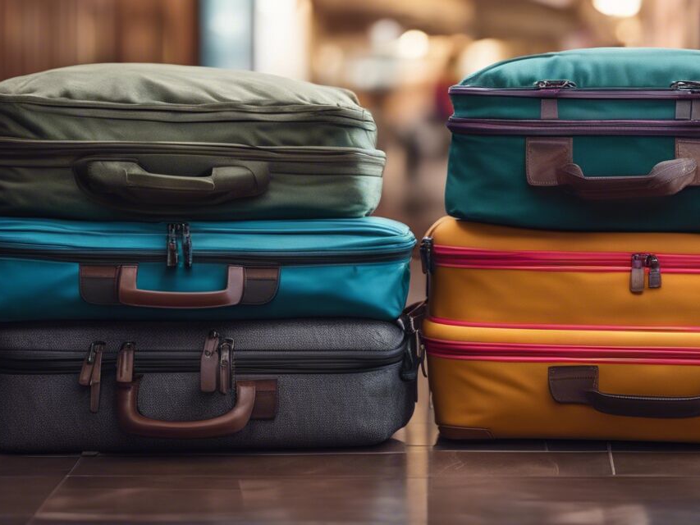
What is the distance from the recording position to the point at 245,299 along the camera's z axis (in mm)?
1882

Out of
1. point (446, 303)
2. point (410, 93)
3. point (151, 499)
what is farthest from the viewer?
point (410, 93)

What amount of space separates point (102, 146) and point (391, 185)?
407 centimetres

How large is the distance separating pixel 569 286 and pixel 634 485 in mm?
354

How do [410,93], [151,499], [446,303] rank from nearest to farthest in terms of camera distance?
[151,499] → [446,303] → [410,93]

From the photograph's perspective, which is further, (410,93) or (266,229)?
(410,93)

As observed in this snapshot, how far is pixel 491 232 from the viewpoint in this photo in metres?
1.95

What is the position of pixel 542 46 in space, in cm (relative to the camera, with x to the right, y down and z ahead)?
(96, -108, 584)

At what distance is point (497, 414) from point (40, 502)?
29.4 inches

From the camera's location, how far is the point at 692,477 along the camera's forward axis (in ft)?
5.81

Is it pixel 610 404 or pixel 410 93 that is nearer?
pixel 610 404

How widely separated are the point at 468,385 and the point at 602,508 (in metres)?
0.40

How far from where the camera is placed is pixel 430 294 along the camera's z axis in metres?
2.03

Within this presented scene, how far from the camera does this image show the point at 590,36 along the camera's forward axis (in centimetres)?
587

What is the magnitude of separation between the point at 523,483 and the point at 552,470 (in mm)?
93

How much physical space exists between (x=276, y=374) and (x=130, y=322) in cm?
25

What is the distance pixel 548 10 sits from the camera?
5835mm

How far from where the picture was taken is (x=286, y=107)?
1.92 metres

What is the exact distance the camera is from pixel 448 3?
5791 millimetres

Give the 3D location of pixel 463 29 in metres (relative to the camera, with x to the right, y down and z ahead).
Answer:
(0.56, -1.16, 5.82)

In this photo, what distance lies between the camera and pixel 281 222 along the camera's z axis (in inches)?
76.4

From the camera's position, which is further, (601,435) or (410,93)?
(410,93)

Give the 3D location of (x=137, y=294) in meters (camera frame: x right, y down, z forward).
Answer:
(-0.33, 0.05, 1.83)
